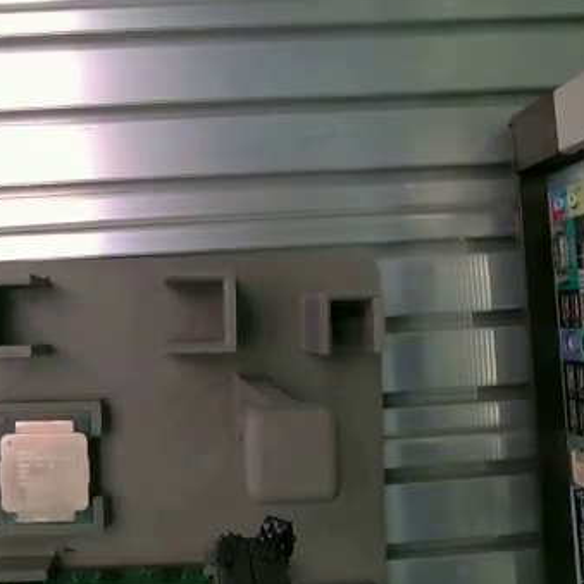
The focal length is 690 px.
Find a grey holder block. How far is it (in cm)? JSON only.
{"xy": [340, 323], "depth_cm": 34.5}
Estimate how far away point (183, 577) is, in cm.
33.7
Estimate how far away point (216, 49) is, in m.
0.363
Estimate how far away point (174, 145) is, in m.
0.361
